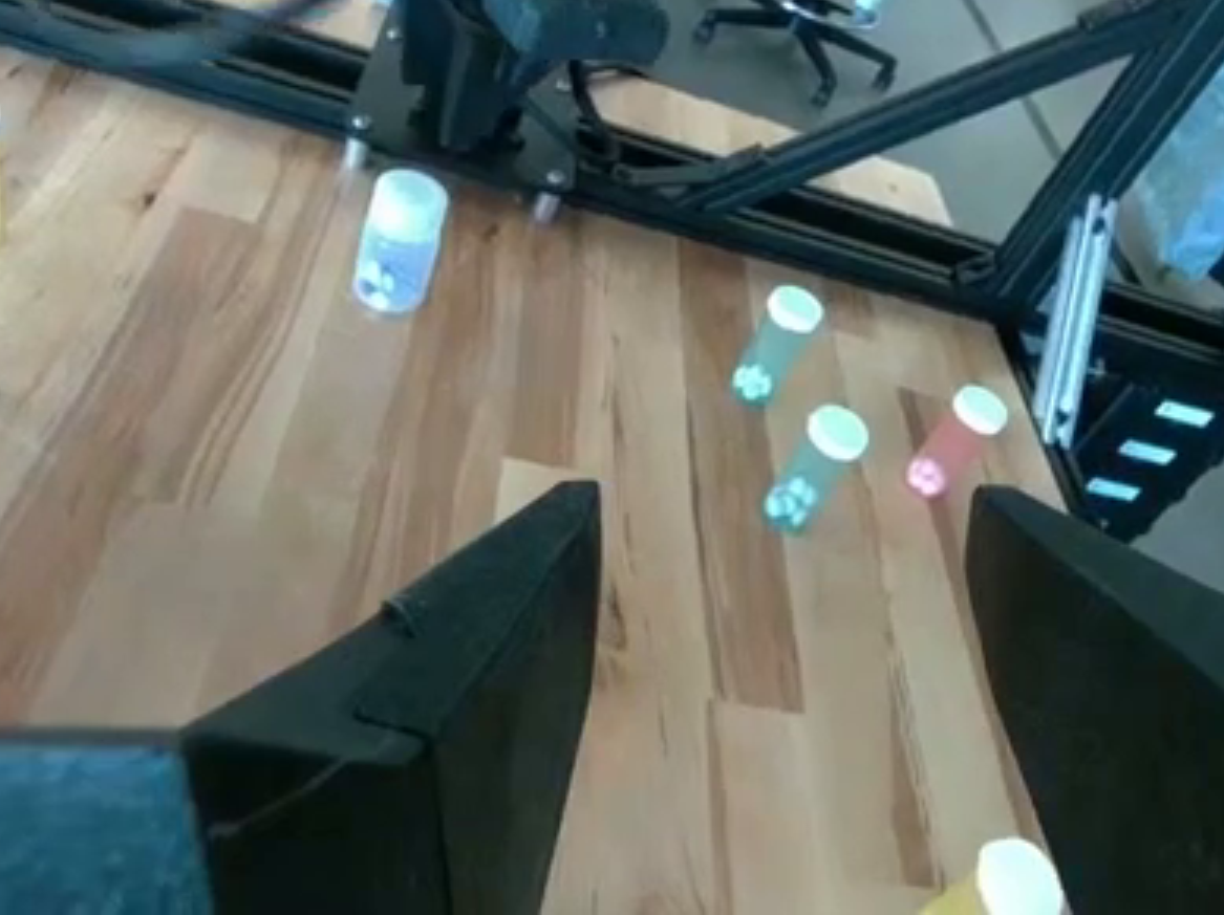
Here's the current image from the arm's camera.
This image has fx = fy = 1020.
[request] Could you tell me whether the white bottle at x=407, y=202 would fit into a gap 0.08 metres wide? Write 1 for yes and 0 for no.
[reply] 1
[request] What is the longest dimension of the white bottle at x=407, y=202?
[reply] Looks like 0.069 metres.
